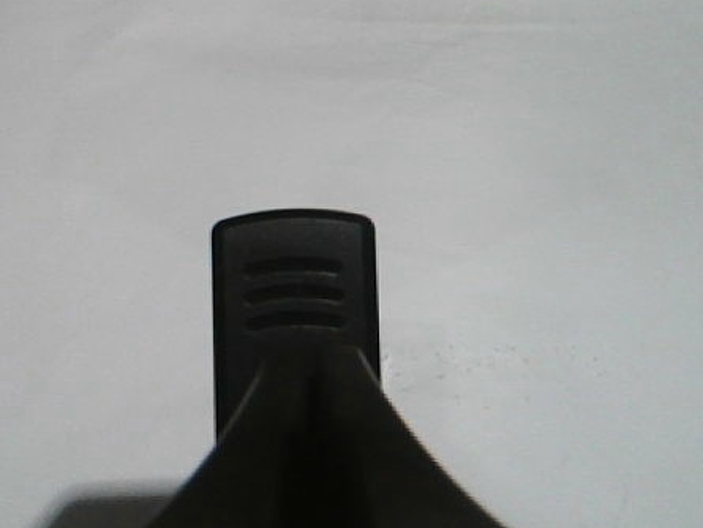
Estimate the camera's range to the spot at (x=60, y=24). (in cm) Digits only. 28.0
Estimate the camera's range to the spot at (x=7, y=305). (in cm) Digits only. 23.9
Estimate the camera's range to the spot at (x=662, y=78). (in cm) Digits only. 25.8
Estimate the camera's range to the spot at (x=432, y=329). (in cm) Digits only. 23.0
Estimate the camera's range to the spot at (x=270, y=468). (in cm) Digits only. 8.4
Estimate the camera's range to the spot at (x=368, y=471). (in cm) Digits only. 8.4
